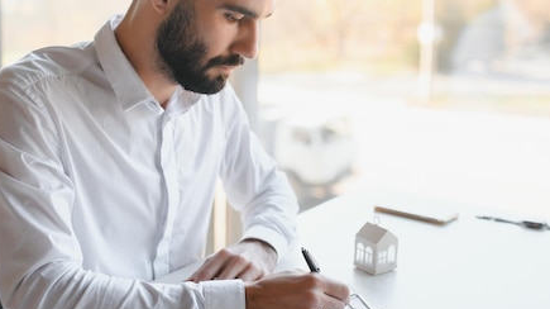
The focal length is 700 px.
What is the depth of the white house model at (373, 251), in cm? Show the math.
Opposite edges: (375, 223), (375, 275)
True size ≈ 10.3 cm
Size in the image = 275 - 223 = 52 px
Distance = focal length * true size / size in the image = 700 * 10.3 / 52 = 138.7 cm
